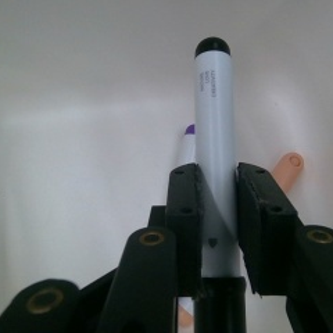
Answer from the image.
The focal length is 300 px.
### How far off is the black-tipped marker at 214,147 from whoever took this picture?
104 mm

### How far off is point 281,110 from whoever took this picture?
212 mm

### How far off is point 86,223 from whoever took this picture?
207 mm

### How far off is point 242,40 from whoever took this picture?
173 mm

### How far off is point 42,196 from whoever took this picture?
211 mm

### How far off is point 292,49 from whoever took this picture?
172 mm

